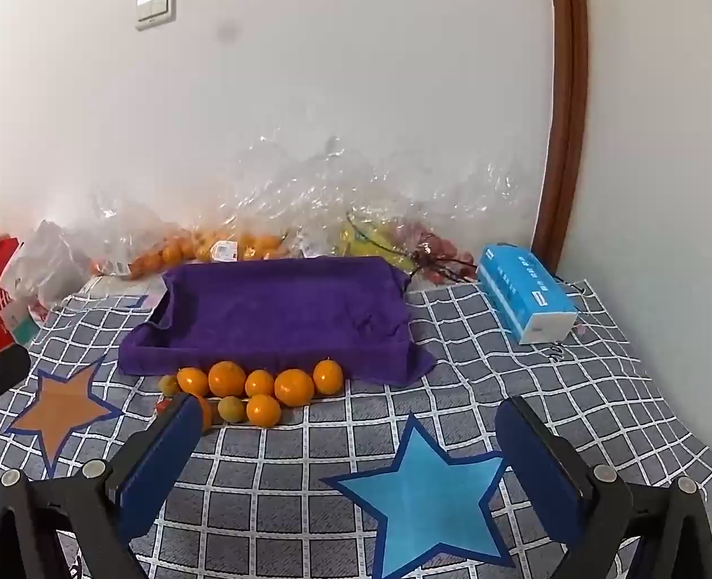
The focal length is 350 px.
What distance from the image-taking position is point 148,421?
0.30 m

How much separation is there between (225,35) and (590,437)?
798mm

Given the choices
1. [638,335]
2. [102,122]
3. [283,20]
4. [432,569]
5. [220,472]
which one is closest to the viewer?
[432,569]

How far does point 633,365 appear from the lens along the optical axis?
0.38m

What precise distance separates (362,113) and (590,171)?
17.87 inches

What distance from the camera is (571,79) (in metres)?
0.49

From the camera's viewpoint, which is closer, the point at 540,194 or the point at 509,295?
the point at 509,295

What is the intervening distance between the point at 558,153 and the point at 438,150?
0.26 metres

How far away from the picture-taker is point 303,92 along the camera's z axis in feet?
1.76

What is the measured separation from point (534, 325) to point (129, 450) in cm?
42.7

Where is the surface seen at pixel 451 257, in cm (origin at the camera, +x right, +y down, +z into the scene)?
(15.8, -5.3, 55.6)

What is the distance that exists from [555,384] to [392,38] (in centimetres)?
59.5

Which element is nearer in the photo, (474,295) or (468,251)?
(474,295)

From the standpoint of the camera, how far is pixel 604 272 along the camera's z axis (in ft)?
1.71

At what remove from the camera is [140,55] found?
45.6 cm

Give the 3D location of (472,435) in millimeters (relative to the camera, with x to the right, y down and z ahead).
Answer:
(113, 140, 298)

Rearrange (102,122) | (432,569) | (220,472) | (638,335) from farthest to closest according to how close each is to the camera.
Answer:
(102,122) → (638,335) → (220,472) → (432,569)

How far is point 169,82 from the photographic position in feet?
1.63

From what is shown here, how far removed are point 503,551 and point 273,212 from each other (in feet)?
1.92

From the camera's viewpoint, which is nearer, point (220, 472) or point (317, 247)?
point (220, 472)

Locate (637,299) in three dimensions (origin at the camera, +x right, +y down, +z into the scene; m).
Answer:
(0.467, 0.013, 0.433)

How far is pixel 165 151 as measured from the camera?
1.854 ft

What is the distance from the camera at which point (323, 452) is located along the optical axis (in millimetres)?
292
